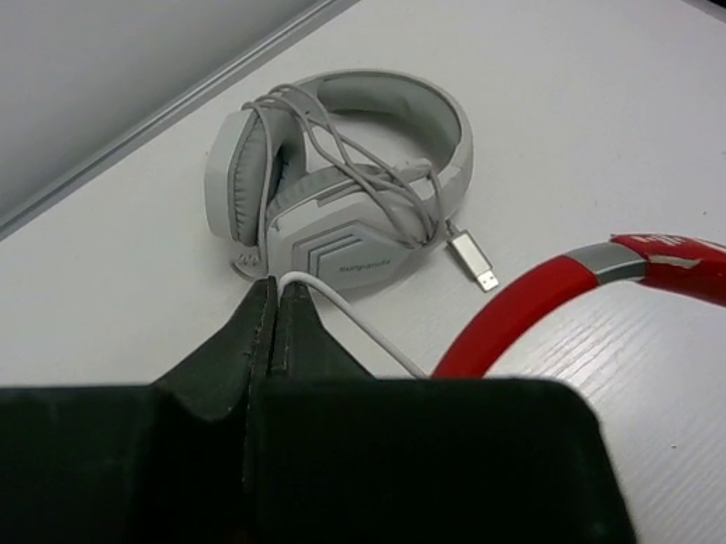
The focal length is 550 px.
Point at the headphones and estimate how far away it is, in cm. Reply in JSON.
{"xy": [344, 223], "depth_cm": 35.3}
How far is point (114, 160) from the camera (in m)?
0.540
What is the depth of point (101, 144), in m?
0.573
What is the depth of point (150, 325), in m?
0.438
